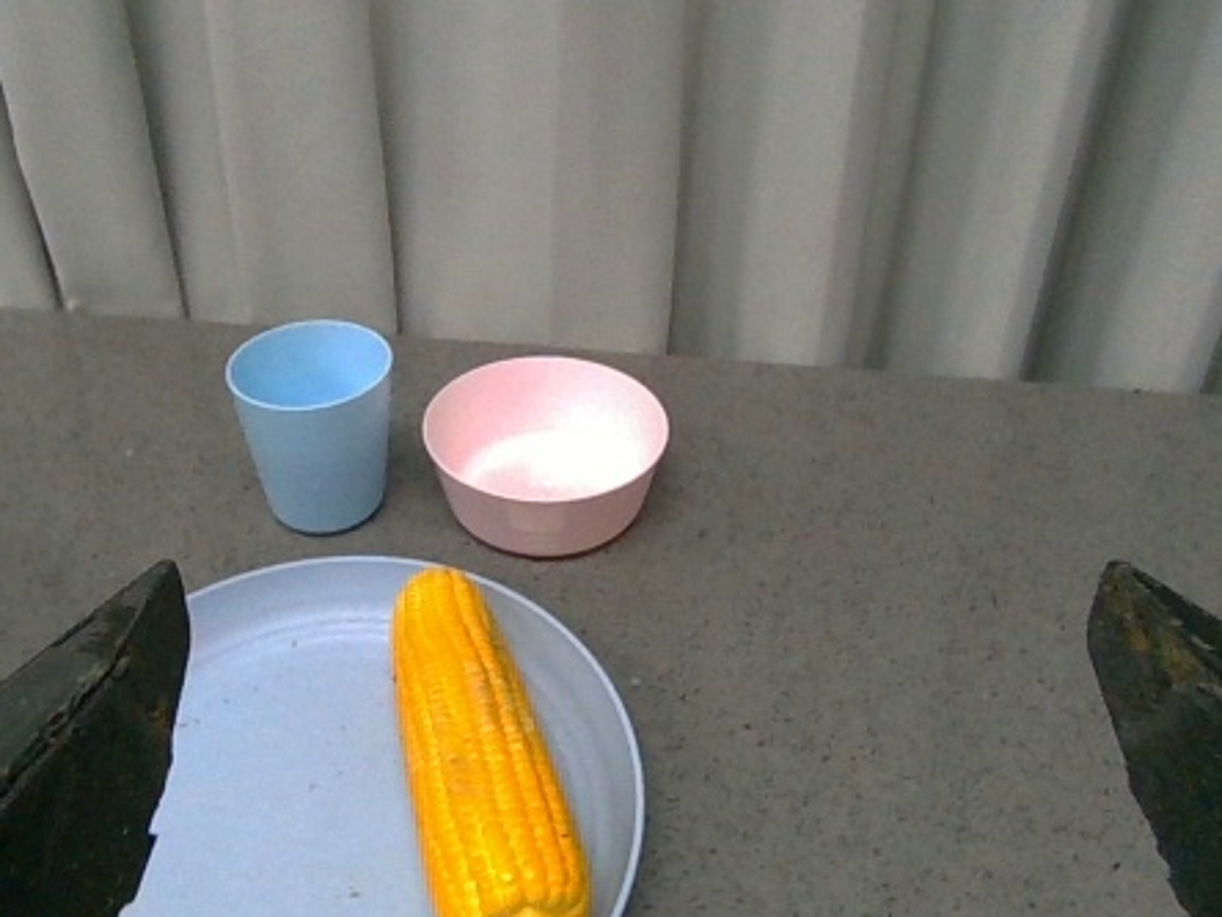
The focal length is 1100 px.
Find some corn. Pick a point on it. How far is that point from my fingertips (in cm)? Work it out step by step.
Where the fingertips would meet: at (612, 590), depth ≈ 10.0 cm
Corn: at (485, 775), depth ≈ 35.7 cm
Forward = object depth - fingertip depth = 35.7 - 10.0 = 25.7 cm
Right of the fingertips ≈ -2.1 cm
Down from the fingertips ≈ 11.8 cm
Straight-line distance = √(forward² + right² + down²) = √(25.7² + (-2.1)² + 11.8²) = 28.4 cm
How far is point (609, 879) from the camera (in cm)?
35.6
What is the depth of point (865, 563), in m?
0.516
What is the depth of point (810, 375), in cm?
66.0
